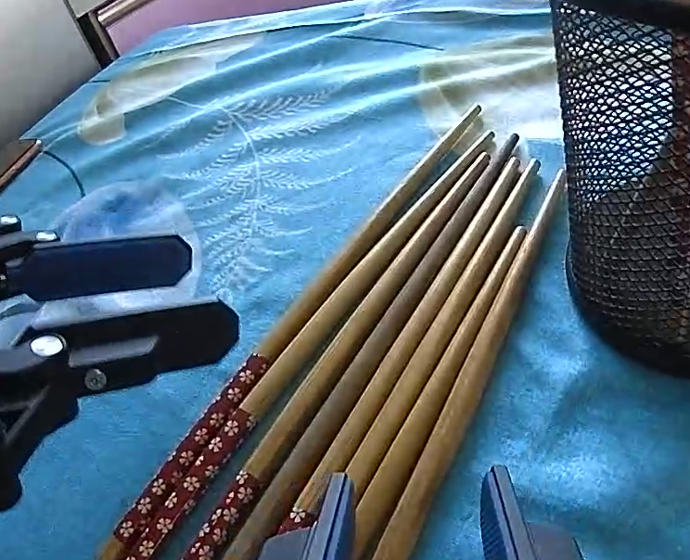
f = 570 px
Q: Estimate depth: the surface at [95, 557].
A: Close to 14.6 cm.
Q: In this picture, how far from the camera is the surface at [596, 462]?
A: It's roughly 12.0 cm from the lens.
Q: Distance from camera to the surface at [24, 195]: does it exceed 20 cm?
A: Yep.
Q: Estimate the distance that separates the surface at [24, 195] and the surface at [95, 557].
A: It's about 30.4 cm.
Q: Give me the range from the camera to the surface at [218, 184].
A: Looks like 26.3 cm.
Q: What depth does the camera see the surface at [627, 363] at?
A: The depth is 13.6 cm.
